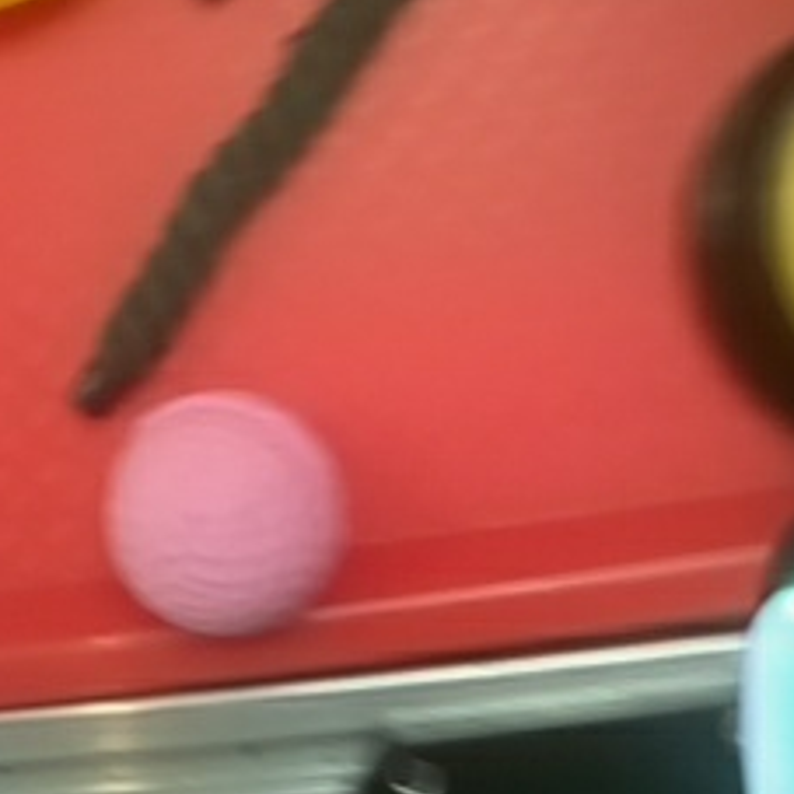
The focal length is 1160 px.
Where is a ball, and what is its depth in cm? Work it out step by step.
Location: (225, 512)
Edge pixels: (227, 393), (227, 638)
Size in the image = 638 − 393 = 245 px
Physical size ≈ 4.1 cm
Distance from the camera = focal length × physical size ÷ size in the image = 1160 × 4.1 ÷ 245 = 19.4 cm
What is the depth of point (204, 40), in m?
0.23
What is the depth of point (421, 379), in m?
0.23
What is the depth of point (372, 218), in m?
0.23
